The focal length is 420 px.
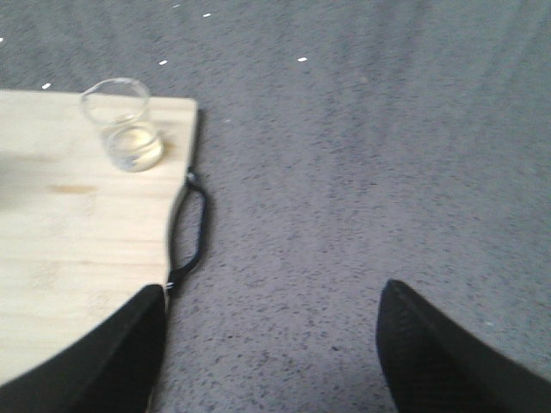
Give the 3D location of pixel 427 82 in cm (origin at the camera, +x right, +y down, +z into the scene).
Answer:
(16.1, -12.4, 45.9)

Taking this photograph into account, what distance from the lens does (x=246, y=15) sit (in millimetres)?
518

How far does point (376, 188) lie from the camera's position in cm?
37.5

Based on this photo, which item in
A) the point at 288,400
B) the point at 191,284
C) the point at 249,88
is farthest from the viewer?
the point at 249,88

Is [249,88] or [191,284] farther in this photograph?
[249,88]

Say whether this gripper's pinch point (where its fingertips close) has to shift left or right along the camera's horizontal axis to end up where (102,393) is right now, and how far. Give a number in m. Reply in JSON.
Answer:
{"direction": "left", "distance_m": 0.031}

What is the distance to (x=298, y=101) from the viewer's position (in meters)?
0.43

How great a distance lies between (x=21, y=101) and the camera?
39.3 cm

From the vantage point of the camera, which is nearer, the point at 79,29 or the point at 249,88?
the point at 249,88

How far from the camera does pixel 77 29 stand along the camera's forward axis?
488 mm

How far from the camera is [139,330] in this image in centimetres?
9.0

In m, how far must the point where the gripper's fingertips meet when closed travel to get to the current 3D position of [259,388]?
0.19

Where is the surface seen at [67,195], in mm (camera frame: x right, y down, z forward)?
(-167, -1, 336)

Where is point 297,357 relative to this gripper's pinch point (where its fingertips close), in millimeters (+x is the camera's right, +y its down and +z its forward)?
(12, 78, 173)

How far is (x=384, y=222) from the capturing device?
355 millimetres

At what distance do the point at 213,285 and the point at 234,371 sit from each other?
0.06 meters

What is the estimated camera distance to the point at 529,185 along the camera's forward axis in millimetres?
383

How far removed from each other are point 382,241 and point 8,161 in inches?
12.47

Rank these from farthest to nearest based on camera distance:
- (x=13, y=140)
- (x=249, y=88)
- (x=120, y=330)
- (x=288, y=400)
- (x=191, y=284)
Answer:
(x=249, y=88), (x=13, y=140), (x=191, y=284), (x=288, y=400), (x=120, y=330)

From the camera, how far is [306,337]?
29.8cm

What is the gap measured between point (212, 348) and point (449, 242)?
0.20 meters

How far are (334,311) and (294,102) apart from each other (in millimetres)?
221

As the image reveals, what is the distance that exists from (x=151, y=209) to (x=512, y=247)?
29.2cm

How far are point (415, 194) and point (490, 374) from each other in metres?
0.32

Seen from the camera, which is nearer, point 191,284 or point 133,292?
point 133,292

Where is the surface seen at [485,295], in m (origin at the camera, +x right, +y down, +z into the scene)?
(0.156, 0.074, 0.321)

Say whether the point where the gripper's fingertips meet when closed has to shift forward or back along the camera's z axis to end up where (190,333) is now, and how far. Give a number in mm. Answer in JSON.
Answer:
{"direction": "forward", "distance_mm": 178}
